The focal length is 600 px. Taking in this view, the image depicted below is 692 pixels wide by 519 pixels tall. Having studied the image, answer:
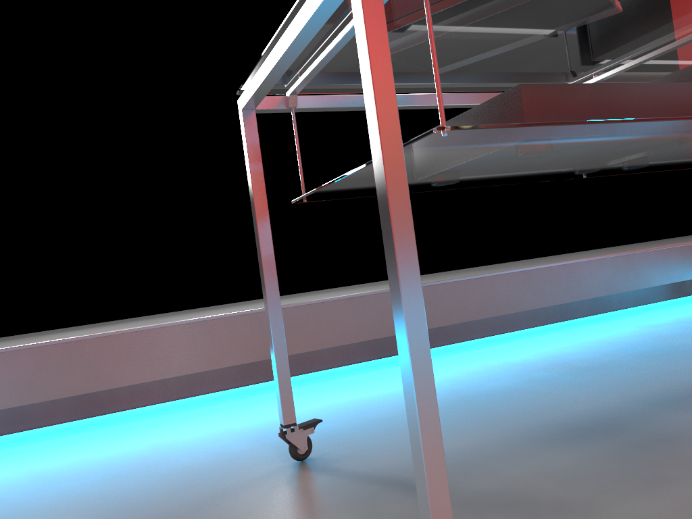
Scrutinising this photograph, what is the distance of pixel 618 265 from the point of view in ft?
7.64

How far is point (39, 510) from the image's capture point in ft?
3.37

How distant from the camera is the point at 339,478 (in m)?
0.99

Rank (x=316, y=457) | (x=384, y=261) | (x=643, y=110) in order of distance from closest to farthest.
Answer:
(x=643, y=110) < (x=316, y=457) < (x=384, y=261)

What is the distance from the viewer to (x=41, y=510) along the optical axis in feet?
3.36

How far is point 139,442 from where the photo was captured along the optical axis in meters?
1.40

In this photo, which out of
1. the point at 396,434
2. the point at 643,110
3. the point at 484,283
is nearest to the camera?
the point at 643,110

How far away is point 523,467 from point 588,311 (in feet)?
5.77

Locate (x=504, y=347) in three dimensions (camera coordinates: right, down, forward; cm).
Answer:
(54, 30, 202)

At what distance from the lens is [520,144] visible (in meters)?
0.79

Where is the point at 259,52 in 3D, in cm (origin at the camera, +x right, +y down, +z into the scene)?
(-38, -92, 267)

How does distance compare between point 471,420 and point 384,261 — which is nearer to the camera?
point 471,420

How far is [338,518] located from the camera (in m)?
0.83

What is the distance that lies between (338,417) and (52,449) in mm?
703

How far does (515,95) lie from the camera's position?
87 centimetres

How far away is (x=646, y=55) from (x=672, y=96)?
9.9 inches

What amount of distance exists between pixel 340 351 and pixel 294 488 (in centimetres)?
112

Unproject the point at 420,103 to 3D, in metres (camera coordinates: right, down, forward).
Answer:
(0.15, -0.32, 1.23)

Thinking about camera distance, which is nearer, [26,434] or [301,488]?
[301,488]

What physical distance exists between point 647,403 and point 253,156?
90 centimetres

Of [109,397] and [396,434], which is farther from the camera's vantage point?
[109,397]

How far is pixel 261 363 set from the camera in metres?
1.98

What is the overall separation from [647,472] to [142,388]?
4.74ft
